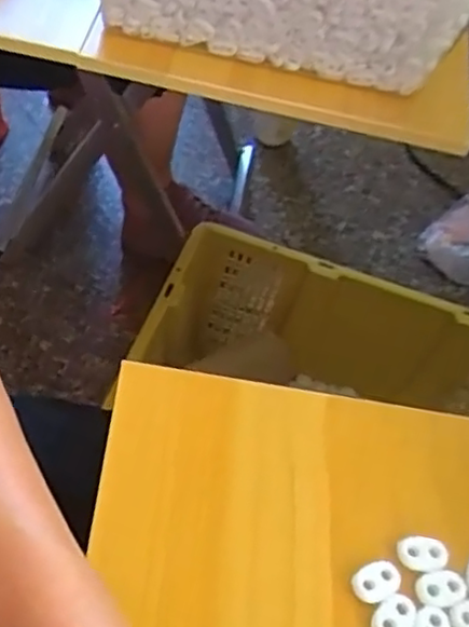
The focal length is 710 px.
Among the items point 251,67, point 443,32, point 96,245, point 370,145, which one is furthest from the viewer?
point 370,145

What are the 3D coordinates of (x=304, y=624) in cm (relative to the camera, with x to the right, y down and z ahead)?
(2.9, 13.7, 32.7)

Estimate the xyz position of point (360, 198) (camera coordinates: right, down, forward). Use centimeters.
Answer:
(20.4, -19.5, 122.4)

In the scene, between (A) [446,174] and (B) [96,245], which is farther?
(A) [446,174]

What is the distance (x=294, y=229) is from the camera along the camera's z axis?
1166 mm

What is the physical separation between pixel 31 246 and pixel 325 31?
27.84 inches

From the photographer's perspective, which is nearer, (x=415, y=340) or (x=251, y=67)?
(x=251, y=67)

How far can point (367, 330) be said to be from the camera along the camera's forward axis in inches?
34.36

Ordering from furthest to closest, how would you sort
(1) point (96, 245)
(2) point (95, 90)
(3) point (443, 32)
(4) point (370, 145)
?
(4) point (370, 145), (1) point (96, 245), (2) point (95, 90), (3) point (443, 32)

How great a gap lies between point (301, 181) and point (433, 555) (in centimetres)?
96.3

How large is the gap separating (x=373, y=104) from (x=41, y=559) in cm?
43.5

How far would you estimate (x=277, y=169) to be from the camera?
1255 mm

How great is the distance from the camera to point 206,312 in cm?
92.4

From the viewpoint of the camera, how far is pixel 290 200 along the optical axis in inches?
46.89

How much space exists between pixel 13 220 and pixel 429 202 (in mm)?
693

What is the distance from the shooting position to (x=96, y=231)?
108.9 centimetres

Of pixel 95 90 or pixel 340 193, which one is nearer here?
pixel 95 90

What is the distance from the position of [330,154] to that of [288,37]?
29.95 inches

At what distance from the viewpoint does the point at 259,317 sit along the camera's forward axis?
908 millimetres

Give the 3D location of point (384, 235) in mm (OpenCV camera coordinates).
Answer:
(232, -126, 1176)

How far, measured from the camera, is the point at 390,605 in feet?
1.095

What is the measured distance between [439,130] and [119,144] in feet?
1.259

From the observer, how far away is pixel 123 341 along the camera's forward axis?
1000 millimetres
